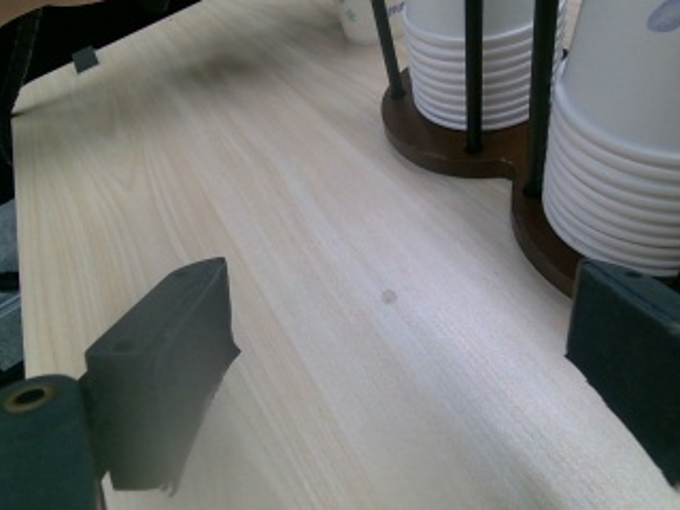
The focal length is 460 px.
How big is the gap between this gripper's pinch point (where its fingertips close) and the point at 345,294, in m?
0.083

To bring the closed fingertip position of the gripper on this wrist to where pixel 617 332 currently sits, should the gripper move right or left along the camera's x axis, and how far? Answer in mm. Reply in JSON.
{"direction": "right", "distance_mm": 37}

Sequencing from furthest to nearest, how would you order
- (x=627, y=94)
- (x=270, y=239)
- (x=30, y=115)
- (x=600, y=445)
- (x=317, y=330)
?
(x=30, y=115)
(x=270, y=239)
(x=317, y=330)
(x=600, y=445)
(x=627, y=94)

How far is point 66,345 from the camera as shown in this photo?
0.215 meters

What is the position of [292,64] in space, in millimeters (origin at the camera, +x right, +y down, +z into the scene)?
(-33, -135, 328)

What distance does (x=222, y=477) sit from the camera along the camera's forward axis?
0.524 ft

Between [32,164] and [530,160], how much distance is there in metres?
0.329

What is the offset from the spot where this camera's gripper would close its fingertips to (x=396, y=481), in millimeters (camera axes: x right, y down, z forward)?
(5, 65, 32)

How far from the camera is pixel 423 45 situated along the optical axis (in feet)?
0.658

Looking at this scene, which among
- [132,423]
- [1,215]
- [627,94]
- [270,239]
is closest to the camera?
[132,423]

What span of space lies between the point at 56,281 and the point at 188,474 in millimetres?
140

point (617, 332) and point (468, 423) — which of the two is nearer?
point (617, 332)

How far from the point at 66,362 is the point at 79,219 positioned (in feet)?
0.329

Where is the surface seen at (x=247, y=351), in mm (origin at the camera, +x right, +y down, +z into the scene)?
(-37, 39, 189)

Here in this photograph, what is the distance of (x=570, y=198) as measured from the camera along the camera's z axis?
15.4cm

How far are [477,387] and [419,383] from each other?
0.064 feet

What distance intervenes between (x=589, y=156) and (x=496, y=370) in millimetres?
76

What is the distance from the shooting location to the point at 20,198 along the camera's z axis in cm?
30.6

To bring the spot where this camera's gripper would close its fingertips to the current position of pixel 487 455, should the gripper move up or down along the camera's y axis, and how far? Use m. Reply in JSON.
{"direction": "down", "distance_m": 0.056}

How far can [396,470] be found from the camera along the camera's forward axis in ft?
0.480

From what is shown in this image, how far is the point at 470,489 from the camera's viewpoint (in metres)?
0.137

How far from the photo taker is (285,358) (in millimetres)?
182

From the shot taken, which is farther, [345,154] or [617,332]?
[345,154]

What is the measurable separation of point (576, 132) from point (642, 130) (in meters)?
0.021

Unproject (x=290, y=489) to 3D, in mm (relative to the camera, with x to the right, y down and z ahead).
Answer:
(-16, 77, 151)

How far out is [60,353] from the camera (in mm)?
213
